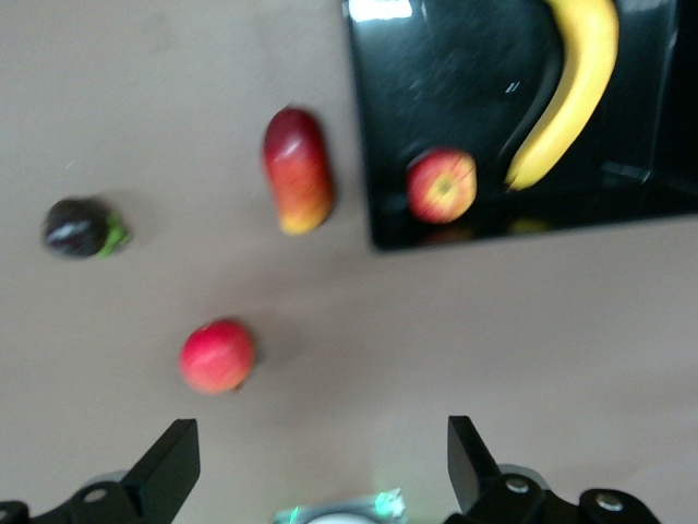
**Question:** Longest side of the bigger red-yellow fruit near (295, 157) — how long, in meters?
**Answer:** 0.116 m

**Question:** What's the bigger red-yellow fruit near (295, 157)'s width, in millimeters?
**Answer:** 58 mm

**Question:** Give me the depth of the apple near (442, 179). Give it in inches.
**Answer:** 15.3 in

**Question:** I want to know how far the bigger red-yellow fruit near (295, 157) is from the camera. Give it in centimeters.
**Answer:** 38.2 cm

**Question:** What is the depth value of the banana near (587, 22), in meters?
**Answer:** 0.369 m

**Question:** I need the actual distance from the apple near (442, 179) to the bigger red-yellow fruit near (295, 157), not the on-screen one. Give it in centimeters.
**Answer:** 13.6 cm

